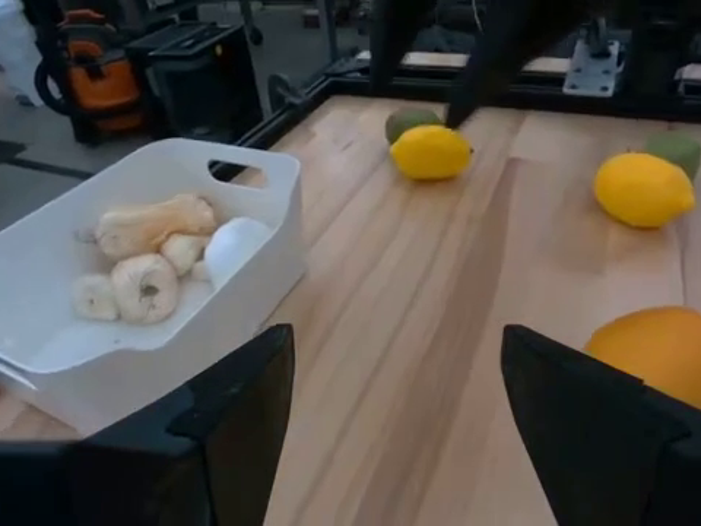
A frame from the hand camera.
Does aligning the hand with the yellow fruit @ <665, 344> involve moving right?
yep

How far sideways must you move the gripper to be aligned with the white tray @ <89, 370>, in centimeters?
left: 12.6 cm

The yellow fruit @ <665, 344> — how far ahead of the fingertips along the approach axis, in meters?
around 0.089 m

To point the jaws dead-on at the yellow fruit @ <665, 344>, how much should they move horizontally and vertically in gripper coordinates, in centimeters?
right: 12.5 cm; down: 4.8 cm

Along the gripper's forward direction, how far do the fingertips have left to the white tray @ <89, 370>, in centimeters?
around 7.7 cm

